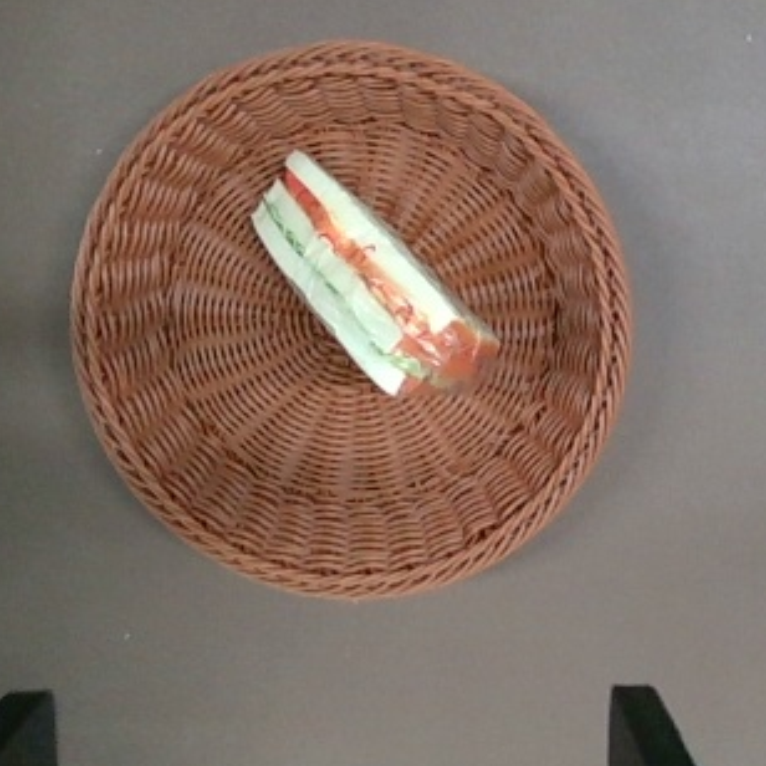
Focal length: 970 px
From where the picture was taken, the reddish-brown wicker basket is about 56.2 centimetres away.
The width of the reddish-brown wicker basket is 29.2 centimetres.
